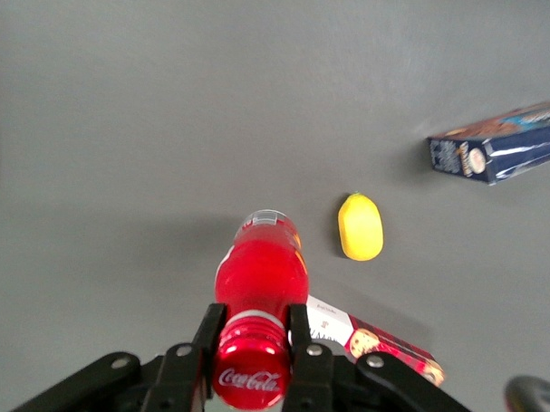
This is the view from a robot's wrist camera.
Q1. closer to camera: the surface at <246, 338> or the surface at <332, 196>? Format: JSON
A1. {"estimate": "surface at <246, 338>"}

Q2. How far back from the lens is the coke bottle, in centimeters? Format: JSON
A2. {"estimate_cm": 15.2}

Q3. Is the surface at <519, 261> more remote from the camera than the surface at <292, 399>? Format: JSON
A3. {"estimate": true}

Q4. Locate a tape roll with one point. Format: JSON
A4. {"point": null}

